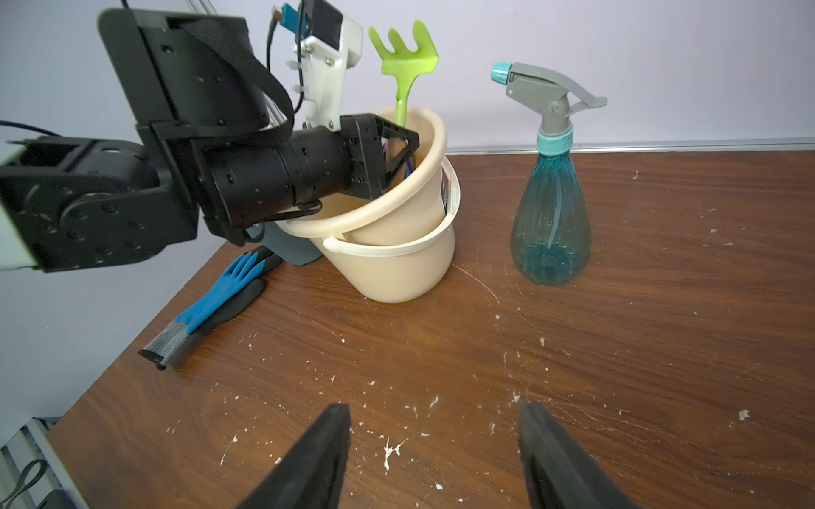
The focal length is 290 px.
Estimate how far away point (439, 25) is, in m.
0.48
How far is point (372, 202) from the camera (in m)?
0.27
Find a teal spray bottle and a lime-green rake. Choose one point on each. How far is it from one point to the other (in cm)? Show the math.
Teal spray bottle: at (550, 244), depth ≈ 31.7 cm
Lime-green rake: at (406, 64), depth ≈ 29.7 cm
Offset across the image ≈ 23.6 cm
Depth offset = 31.7 − 29.7 = 2.0 cm
Total distance = √(offset across the image² + depth offset²) = √(23.6² + 2.0²) = 23.7 cm
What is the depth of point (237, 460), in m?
0.35
